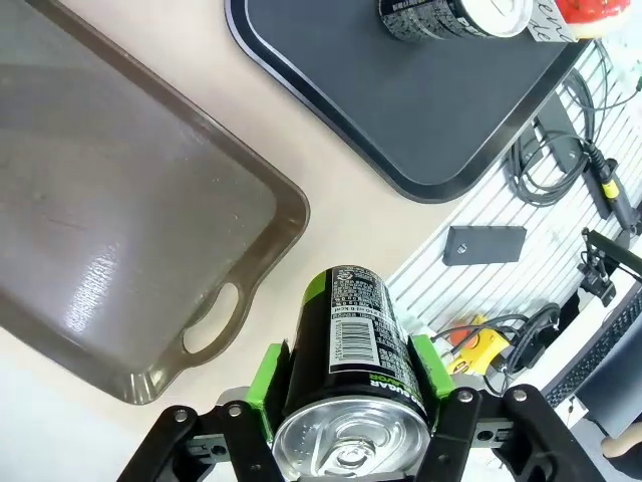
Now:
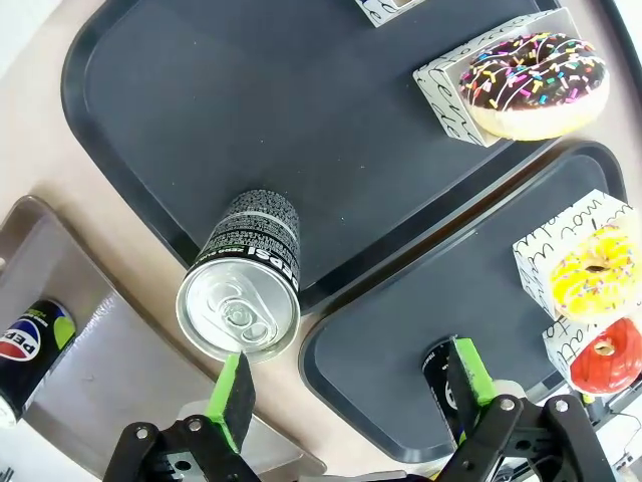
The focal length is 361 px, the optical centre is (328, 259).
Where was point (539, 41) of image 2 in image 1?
out of view
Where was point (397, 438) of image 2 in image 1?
[395, 158]
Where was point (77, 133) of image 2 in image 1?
out of view
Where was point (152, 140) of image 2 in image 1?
out of view
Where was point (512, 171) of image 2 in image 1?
out of view
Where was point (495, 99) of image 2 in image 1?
out of view
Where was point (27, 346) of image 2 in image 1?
out of view
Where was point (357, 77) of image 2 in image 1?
out of view
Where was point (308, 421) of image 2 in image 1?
[266, 135]
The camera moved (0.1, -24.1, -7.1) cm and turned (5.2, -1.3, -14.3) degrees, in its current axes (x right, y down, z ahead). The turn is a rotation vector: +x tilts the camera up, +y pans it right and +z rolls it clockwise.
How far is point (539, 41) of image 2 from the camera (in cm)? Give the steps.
Same point in image 1: out of view, so can't triangulate
Depth ≈ 15.9 cm
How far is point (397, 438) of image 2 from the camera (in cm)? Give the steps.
Same point in image 1: (395, 158)
Lens distortion: too large to triangulate
Depth ≈ 36.7 cm
